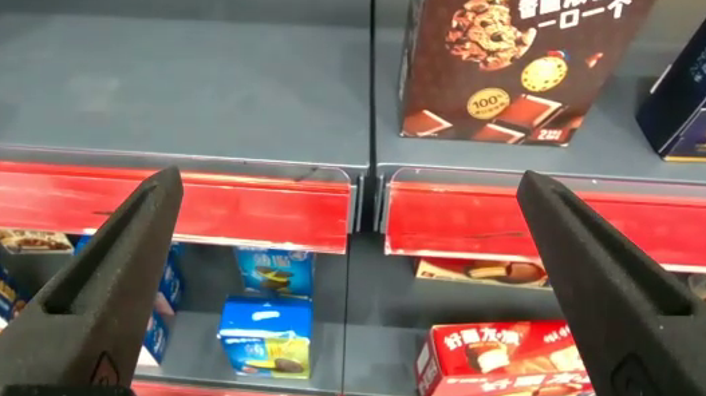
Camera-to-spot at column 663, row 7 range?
Approx. 32.3 cm.
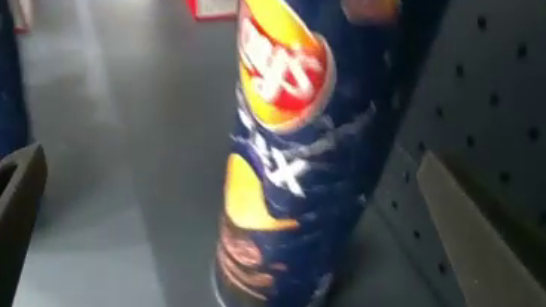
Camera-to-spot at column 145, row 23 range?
Approx. 49.1 cm.
